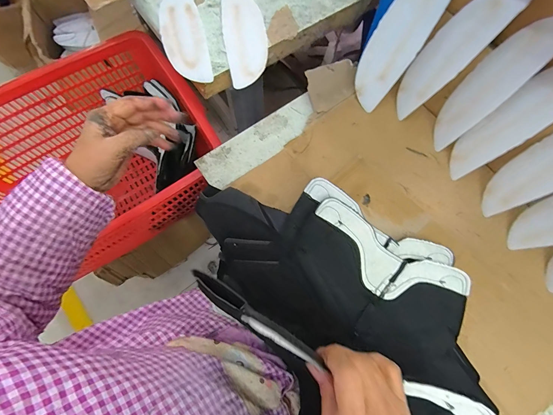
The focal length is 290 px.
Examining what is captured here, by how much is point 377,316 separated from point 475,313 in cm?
17.3

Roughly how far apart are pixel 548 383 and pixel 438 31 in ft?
1.75

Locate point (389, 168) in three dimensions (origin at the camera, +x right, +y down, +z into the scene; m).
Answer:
(0.191, -0.066, 0.489)

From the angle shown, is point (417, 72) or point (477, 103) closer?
point (477, 103)

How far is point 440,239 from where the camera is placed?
0.44m

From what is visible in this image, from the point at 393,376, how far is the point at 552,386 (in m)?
0.33

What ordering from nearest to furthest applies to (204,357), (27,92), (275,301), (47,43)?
(204,357)
(275,301)
(27,92)
(47,43)

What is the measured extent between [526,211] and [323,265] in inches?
13.18

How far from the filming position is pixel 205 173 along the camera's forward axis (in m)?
0.50

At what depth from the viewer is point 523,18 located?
1.218 ft

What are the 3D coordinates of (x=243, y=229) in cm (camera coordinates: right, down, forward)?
(-4.9, 3.4, 44.8)

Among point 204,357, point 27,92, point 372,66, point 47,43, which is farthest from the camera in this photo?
point 47,43

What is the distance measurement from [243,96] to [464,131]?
0.71 meters

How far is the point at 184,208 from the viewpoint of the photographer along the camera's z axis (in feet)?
2.40

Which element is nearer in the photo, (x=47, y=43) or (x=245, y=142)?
(x=245, y=142)

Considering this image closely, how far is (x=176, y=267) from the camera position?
1103 mm

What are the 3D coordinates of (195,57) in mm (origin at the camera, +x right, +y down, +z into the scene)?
(-134, -252, 499)

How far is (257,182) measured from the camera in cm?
48.6

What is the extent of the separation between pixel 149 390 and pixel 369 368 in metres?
0.18

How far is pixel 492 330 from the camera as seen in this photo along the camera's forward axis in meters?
0.42

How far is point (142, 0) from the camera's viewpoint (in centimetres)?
53.7

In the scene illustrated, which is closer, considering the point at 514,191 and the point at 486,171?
the point at 514,191

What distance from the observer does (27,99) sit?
0.69 meters
